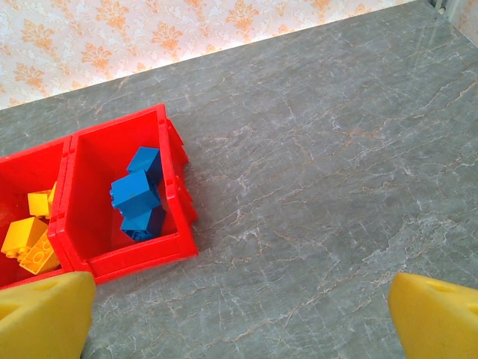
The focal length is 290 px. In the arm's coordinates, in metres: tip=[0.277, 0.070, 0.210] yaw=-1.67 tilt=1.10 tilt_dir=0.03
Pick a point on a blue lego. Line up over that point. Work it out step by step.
Blue lego: at (145, 227)
Where the gripper would land: (298, 349)
Offset right in the image ≈ -0.146 m
Offset up in the image ≈ 0.113 m
Image right, in the arm's axes = (cos(yaw), sin(yaw)) = (cos(-1.67), sin(-1.67)) = (-0.099, -0.995)
Image up, in the arm's axes = (-sin(yaw), cos(yaw)) = (0.995, -0.099)
Move = offset right × image right + offset up × image up = -0.146 × (-0.099, -0.995) + 0.113 × (0.995, -0.099) = (0.127, 0.134) m
New position = tip + move = (0.277, 0.070) + (0.127, 0.134) = (0.404, 0.204) m
Length of the move = √(0.127² + 0.134²) = 0.185 m
Already lined up (within 0.02 m)? 0.185 ≥ 0.02, so no
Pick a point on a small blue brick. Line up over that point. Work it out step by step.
Small blue brick: at (135, 196)
Where the gripper would land: (298, 349)
Offset right in the image ≈ -0.144 m
Offset up in the image ≈ 0.132 m
Image right, in the arm's axes = (cos(yaw), sin(yaw)) = (cos(-1.67), sin(-1.67)) = (-0.099, -0.995)
Image up, in the arm's axes = (-sin(yaw), cos(yaw)) = (0.995, -0.099)
Move = offset right × image right + offset up × image up = -0.144 × (-0.099, -0.995) + 0.132 × (0.995, -0.099) = (0.146, 0.130) m
New position = tip + move = (0.277, 0.070) + (0.146, 0.130) = (0.423, 0.200) m
Length of the move = √(0.146² + 0.130²) = 0.195 m
Already lined up (within 0.02 m)? 0.195 ≥ 0.02, so no
